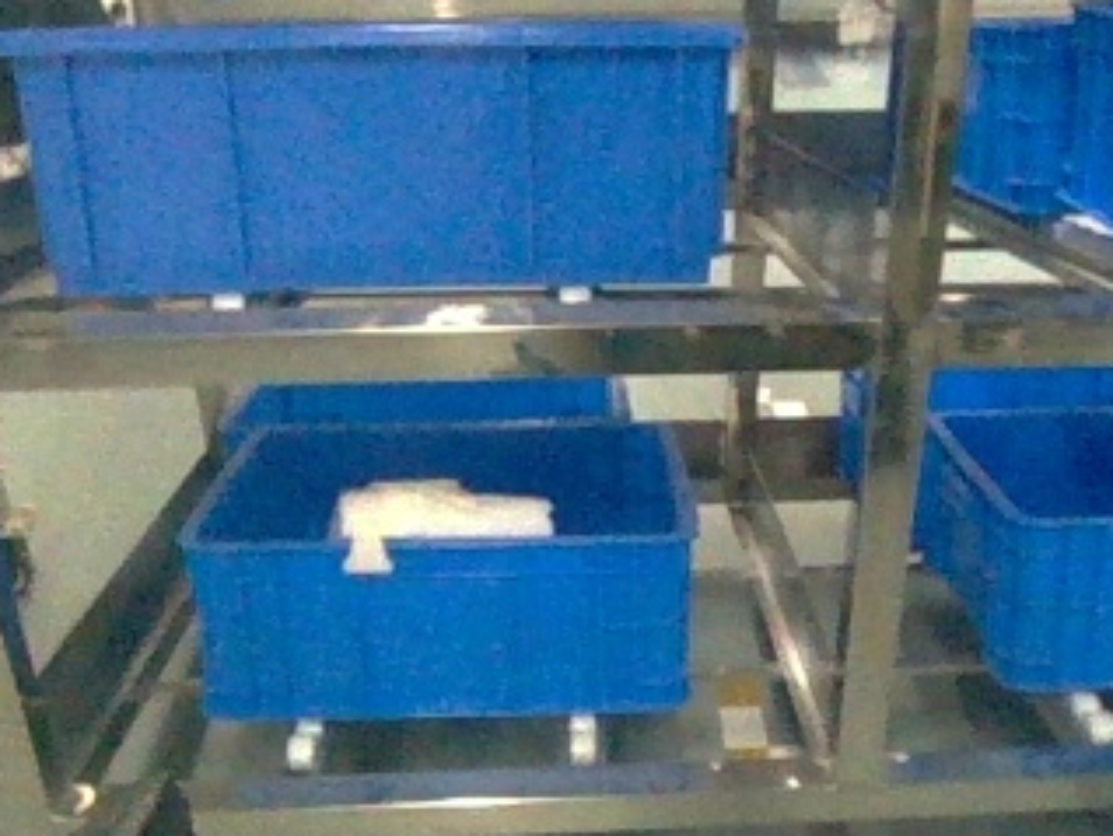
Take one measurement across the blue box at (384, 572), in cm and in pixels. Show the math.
Real size ≈ 40.9 cm
Endpoints: (191, 575), (688, 568)
Apparent size = √((688 − 191)² + (575 − 568)²) = 497 px
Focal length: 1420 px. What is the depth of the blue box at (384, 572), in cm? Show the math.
Depth = focal length × real size / apparent size = 1420 × 40.9 / 497 = 116.9 cm
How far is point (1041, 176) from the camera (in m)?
1.252
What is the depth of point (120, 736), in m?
1.259
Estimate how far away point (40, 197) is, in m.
0.942
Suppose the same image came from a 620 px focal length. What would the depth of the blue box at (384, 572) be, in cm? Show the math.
Depth = focal length × real size / apparent size = 620 × 40.9 / 497 = 51.0 cm
